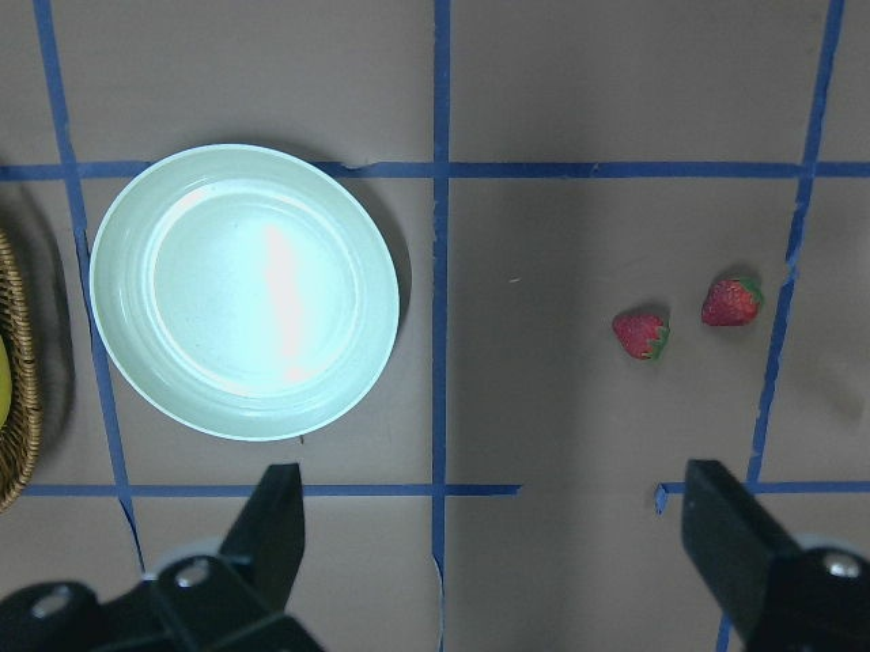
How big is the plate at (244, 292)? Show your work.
Real size ≈ 19.9 cm
Opposite edges: (90, 292), (398, 292)
Size in the image = 398 − 90 = 308 px
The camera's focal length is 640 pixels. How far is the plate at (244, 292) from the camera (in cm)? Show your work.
Distance from the camera = focal length × real size ÷ size in the image = 640 × 19.9 ÷ 308 = 41.4 cm
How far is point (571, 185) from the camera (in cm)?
41.5
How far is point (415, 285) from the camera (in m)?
0.434
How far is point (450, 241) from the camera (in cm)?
42.5
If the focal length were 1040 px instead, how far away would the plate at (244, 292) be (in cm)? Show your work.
Distance from the camera = focal length × real size ÷ size in the image = 1040 × 19.9 ÷ 308 = 67.2 cm
